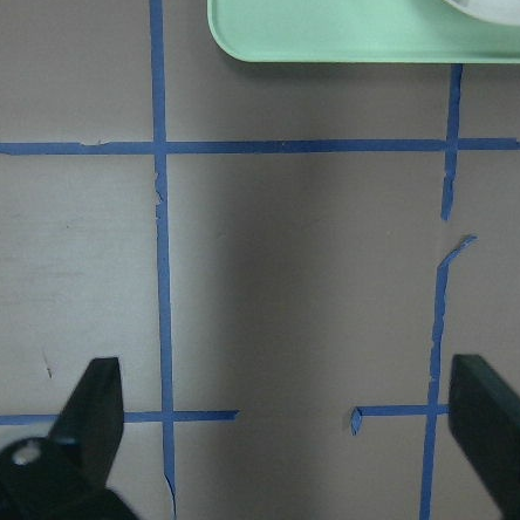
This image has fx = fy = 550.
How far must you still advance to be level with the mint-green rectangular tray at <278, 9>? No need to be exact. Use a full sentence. Ignoring sideways offset, the mint-green rectangular tray at <278, 9> is ahead of the fingertips along the approach axis by 30 cm.
